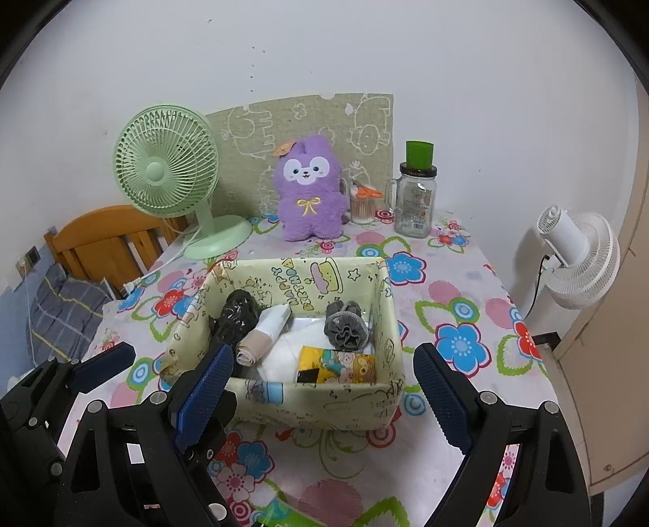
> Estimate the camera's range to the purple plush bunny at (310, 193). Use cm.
The purple plush bunny at (310, 193) sits about 45.2 centimeters away.
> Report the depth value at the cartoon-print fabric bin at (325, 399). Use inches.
It's roughly 6.0 inches from the lens.
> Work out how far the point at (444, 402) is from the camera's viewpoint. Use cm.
That's 7.8 centimeters.
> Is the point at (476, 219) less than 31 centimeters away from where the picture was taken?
no
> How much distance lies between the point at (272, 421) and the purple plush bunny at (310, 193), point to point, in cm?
I'd say 38.7 centimeters.
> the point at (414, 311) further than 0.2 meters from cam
yes
